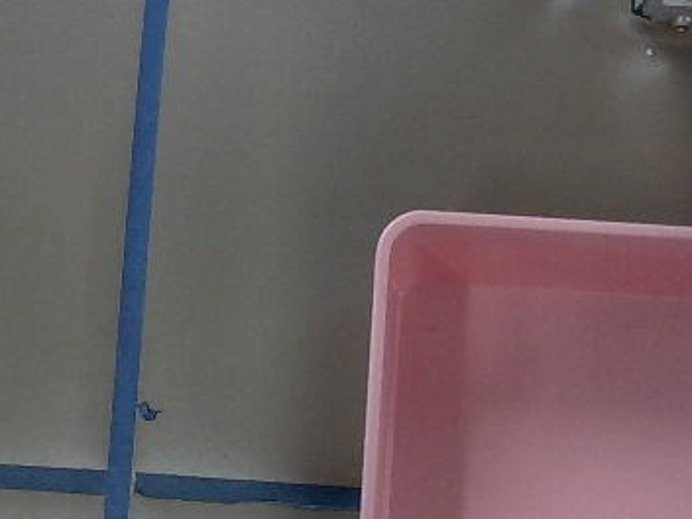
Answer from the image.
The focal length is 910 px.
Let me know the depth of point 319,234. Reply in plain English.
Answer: The distance from the camera to point 319,234 is 15.4 in.
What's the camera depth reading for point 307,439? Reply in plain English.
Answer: Point 307,439 is at a depth of 15.0 in.
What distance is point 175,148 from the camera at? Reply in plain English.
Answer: Seen from the camera, point 175,148 lies at a depth of 15.7 in.
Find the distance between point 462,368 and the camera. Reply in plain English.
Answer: Point 462,368 lies at roughly 14.9 in from the camera.
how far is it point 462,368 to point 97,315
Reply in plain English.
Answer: Going straight from point 462,368 to point 97,315 covers 6.1 in.
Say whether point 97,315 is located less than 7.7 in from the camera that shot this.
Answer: nope
